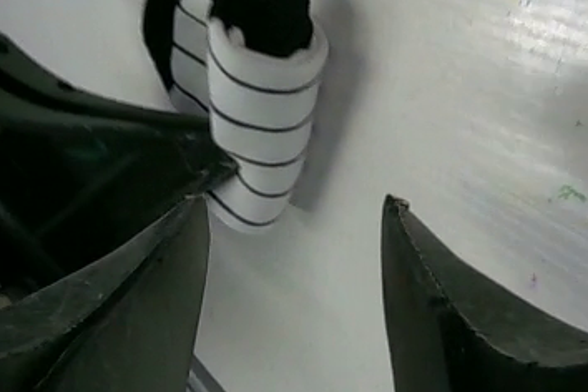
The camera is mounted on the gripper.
Relative to where the hand is now, is the sock at (258,82) left or right? -> Left.
How far off is the sock at (258,82) from whoever took this picture (mm)? A rough figure will do. -> 196 millimeters.
